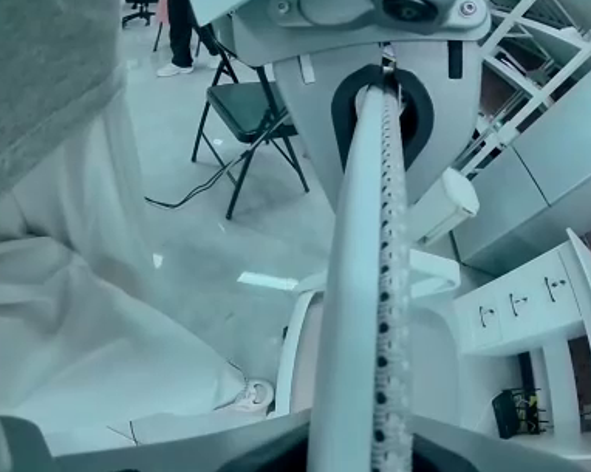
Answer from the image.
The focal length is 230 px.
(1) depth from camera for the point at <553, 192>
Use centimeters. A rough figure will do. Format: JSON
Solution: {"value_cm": 73}
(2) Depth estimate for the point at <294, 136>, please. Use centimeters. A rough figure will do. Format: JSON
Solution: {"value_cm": 156}
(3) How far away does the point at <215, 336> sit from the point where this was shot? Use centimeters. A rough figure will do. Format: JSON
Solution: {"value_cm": 80}
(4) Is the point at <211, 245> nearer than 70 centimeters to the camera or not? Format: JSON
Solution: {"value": false}
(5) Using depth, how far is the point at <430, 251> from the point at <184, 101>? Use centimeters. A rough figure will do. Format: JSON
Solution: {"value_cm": 190}
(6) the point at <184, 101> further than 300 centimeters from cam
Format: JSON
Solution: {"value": false}
